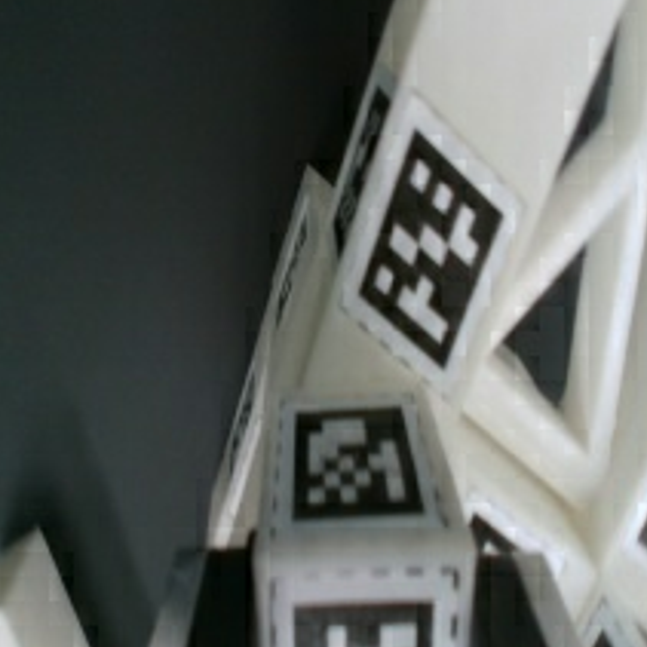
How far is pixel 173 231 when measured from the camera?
0.19 metres

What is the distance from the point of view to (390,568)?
6.6 cm

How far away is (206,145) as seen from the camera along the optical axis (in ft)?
0.59

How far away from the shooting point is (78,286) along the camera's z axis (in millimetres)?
189

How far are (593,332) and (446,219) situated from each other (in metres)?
0.05

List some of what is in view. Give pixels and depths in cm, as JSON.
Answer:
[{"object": "large tag", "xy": [430, 240], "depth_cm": 9.8}]

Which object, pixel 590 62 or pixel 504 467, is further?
pixel 504 467

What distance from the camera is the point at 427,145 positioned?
9.4 cm

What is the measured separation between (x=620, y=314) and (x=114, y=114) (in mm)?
164

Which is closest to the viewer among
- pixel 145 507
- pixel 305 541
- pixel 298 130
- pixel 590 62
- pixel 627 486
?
pixel 305 541

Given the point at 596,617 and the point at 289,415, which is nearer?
the point at 289,415

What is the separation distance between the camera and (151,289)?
191 mm

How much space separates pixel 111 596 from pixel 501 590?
7.59 inches

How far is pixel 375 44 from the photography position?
0.583 ft

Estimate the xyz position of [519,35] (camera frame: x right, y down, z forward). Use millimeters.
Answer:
(37, -30, 91)

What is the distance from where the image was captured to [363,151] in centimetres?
10.8

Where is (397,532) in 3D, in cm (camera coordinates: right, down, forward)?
(1.0, 1.6, 6.8)

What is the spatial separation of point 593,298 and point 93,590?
206mm
